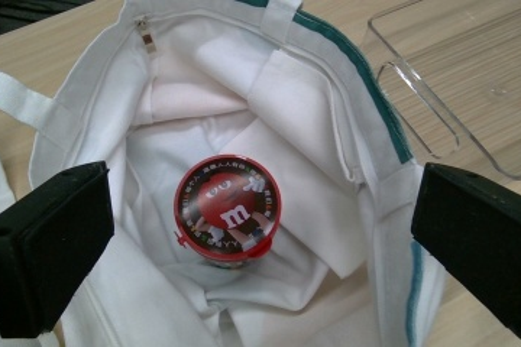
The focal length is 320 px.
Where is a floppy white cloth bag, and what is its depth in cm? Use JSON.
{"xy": [212, 77], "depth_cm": 28.5}
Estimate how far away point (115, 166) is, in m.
0.24
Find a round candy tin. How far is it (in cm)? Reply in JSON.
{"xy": [227, 198], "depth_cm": 18.6}
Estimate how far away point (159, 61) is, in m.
0.31
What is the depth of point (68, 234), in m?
0.07
